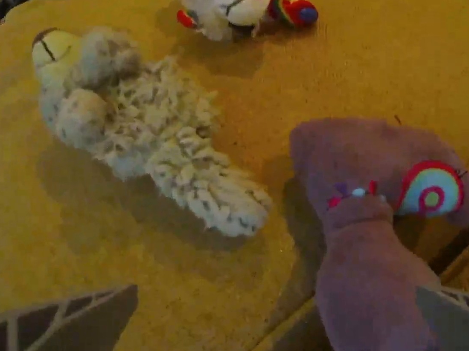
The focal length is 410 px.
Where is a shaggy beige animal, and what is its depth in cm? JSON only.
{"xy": [138, 113], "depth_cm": 17.4}
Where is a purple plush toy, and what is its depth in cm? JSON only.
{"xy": [365, 171], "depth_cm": 16.8}
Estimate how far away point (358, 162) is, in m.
0.169
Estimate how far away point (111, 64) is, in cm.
17.7
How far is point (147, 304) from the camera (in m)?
0.167
